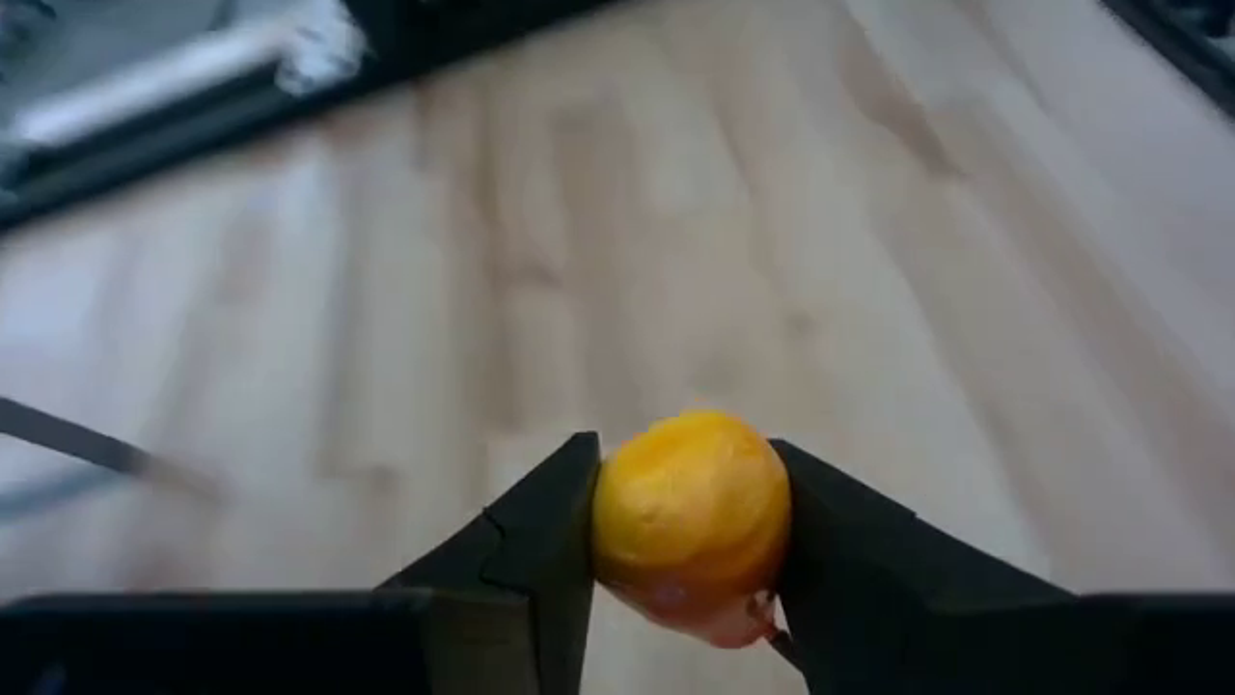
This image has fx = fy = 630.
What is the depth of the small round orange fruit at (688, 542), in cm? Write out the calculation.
Actual span ≈ 3.0 cm
Edge pixels: (678, 630), (704, 410)
Apparent span = √((704 − 678)² + (630 − 410)²) = 222 px
Distance = focal length × actual span / apparent span = 630 × 3.0 / 222 = 8.5 cm
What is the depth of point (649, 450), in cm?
8.7
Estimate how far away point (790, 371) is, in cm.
23.9
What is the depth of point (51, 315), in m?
0.396
